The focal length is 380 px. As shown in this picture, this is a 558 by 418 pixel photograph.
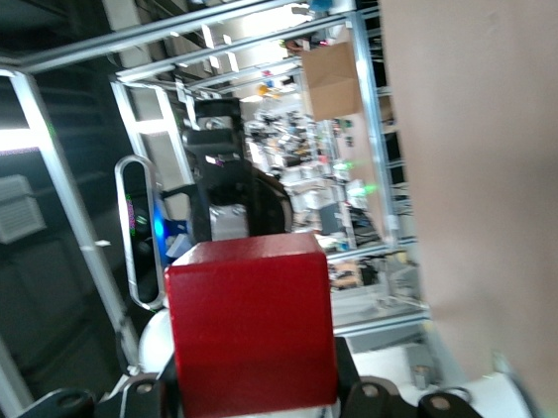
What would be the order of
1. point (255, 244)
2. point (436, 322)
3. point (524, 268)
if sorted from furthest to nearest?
point (436, 322) > point (524, 268) > point (255, 244)

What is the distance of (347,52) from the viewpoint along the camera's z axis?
6.348 feet

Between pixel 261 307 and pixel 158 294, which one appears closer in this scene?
pixel 261 307

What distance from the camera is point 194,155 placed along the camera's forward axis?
0.895ft

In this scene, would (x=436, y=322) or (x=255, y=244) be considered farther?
(x=436, y=322)

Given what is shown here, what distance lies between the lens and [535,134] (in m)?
0.497

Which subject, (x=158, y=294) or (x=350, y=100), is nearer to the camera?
(x=158, y=294)

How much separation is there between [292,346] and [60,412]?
66mm

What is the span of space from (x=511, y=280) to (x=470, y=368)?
0.466m

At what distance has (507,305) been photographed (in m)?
0.684

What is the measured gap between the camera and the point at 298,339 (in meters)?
0.121

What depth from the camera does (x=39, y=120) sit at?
1.276 meters

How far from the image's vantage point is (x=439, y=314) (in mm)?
1214

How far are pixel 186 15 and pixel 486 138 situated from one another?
1028 millimetres

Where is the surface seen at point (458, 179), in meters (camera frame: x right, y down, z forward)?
(0.384, -0.063, 0.807)

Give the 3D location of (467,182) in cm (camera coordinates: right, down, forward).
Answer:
(38.1, -5.3, 76.1)

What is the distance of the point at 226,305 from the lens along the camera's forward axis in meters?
0.121

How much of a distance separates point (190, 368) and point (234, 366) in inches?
0.56

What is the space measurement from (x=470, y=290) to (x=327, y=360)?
2.894ft

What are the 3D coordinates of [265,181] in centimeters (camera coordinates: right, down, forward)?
(-1.0, -2.0, 28.6)

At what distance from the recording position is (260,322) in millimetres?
121

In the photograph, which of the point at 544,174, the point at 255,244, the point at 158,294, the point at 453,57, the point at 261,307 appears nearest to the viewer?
the point at 261,307

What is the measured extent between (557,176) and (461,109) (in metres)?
0.290
